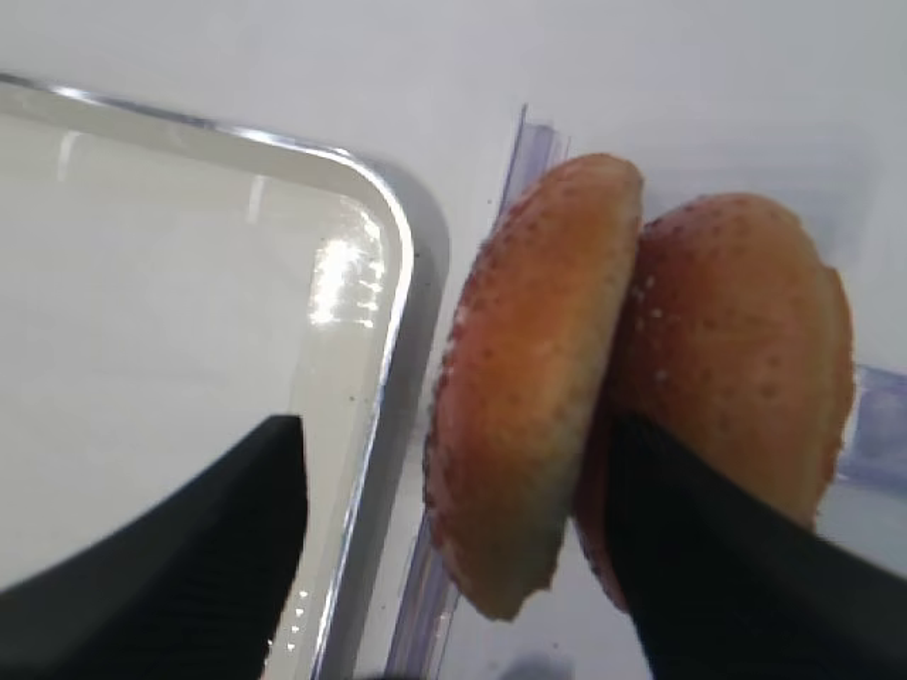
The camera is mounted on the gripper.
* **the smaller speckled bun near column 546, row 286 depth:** 11 cm
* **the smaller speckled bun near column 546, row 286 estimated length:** 8 cm
